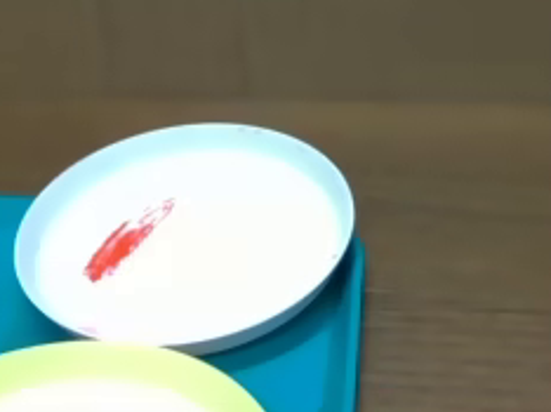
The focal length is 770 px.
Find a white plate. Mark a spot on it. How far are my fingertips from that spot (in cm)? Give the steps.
Where the fingertips would meet: pixel (238, 411), depth ≈ 9.5 cm
White plate: pixel (187, 231), depth ≈ 44.3 cm
Forward = object depth - fingertip depth = 44.3 - 9.5 = 34.8 cm
Right of the fingertips ≈ -3.0 cm
Down from the fingertips ≈ 2.3 cm
Straight-line distance = √(forward² + right² + down²) = √(34.8² + (-3.0)² + 2.3²) = 35.0 cm
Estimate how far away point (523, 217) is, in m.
0.46
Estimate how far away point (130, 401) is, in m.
0.32
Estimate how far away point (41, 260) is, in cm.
41.6
